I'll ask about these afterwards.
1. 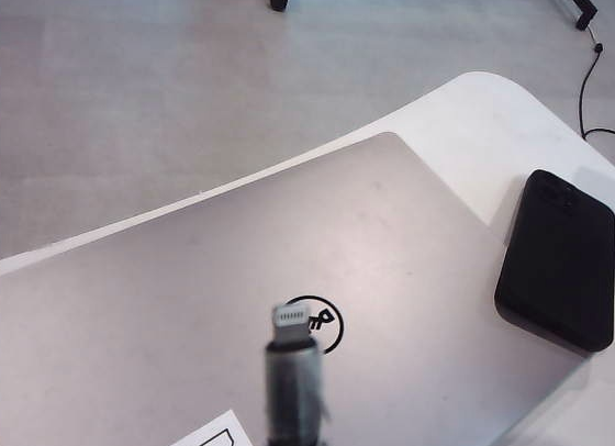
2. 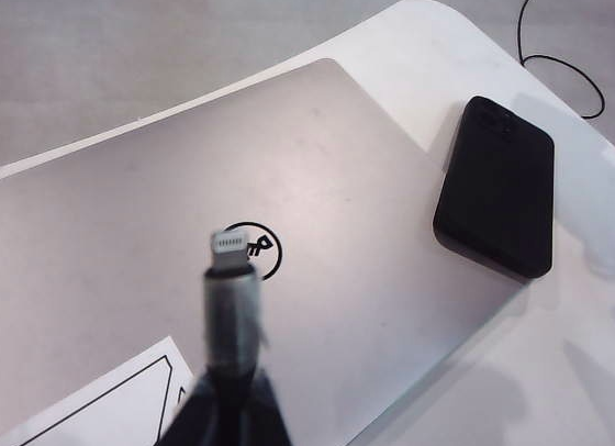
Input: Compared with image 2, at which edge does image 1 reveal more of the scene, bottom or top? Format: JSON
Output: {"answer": "top"}
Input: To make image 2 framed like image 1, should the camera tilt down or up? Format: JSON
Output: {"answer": "up"}
